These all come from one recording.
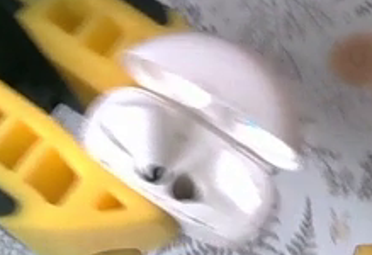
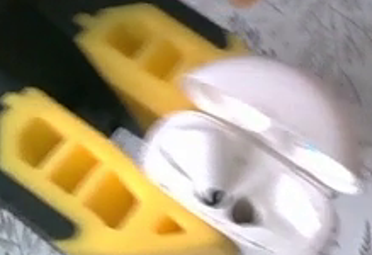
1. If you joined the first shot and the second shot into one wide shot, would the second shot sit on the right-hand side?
no
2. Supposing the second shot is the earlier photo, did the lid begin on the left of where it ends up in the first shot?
no
